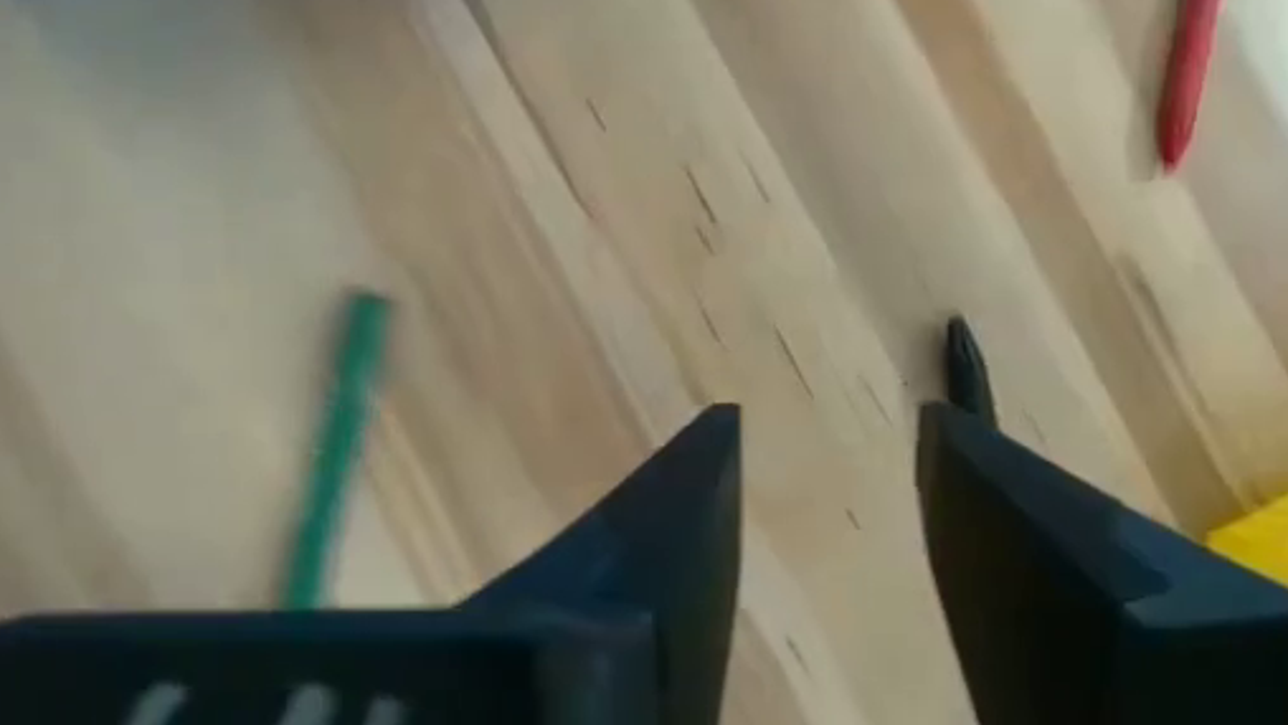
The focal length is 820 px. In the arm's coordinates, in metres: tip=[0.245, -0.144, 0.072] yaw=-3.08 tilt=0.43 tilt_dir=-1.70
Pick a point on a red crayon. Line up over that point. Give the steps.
Red crayon: at (1195, 3)
Where the gripper would land: (775, 399)
Gap right in the picture ≈ 0.103 m
Gap up in the picture ≈ 0.097 m
Picture right, in the arm's axes = (cos(yaw), sin(yaw)) = (cos(-3.08), sin(-3.08)) = (-0.998, -0.062)
Picture up, in the arm's axes = (-sin(yaw), cos(yaw)) = (0.062, -0.998)
Move = gap right × picture right + gap up × picture up = 0.103 × (-0.998, -0.062) + 0.097 × (0.062, -0.998) = (-0.097, -0.103) m
New position = tip + move = (0.245, -0.144) + (-0.097, -0.103) = (0.148, -0.247) m
Length of the move = √((-0.097)² + (-0.103)²) = 0.141 m
Already lined up (within 0.02 m)? 0.141 ≥ 0.02, so no
